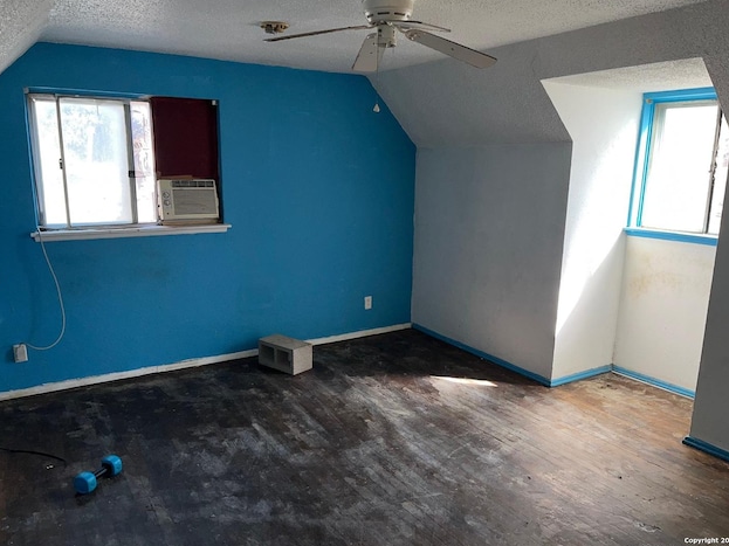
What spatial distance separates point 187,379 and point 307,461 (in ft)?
4.43

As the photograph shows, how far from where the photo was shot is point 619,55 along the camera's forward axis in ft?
8.64

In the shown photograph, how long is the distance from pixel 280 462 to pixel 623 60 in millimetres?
2624

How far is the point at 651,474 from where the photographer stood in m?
2.63

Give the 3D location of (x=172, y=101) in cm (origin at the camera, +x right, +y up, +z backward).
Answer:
(-129, 115, -361)

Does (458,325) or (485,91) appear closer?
(485,91)

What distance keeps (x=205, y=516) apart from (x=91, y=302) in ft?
5.97

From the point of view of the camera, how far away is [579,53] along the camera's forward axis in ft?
9.06

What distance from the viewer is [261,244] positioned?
404 cm

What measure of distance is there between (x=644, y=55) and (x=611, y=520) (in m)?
2.12

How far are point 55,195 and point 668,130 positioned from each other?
4005 millimetres

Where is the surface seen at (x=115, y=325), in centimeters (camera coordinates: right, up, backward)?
(-166, -35, -358)

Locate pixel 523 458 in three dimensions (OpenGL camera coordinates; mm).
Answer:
(820, -959, -2778)

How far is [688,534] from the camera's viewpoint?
2.20 metres

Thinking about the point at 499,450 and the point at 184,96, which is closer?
the point at 499,450

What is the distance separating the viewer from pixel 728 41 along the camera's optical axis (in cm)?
223

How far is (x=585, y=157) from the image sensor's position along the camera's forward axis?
3.44 m

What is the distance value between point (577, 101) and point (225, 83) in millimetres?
2307

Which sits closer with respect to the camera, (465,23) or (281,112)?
(465,23)

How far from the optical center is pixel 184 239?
3.73 meters

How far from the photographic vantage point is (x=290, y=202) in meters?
4.10

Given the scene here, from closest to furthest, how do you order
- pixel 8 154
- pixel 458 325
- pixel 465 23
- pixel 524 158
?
1. pixel 465 23
2. pixel 8 154
3. pixel 524 158
4. pixel 458 325

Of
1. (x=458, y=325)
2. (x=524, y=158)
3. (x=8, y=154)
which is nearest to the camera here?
(x=8, y=154)
